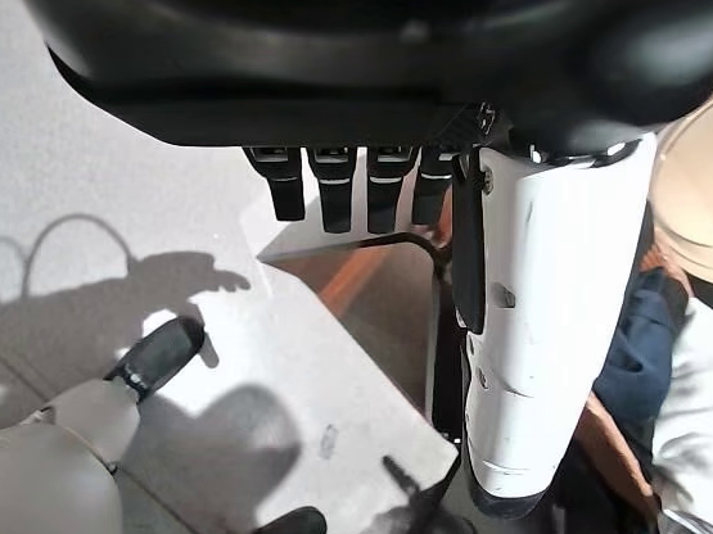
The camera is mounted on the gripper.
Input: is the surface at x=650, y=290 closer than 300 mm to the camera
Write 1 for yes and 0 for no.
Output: 0
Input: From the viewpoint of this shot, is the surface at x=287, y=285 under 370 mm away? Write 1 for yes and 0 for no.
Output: 0
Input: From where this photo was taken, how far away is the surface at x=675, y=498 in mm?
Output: The depth is 421 mm.
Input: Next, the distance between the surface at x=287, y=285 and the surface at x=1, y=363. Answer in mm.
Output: It's about 355 mm.
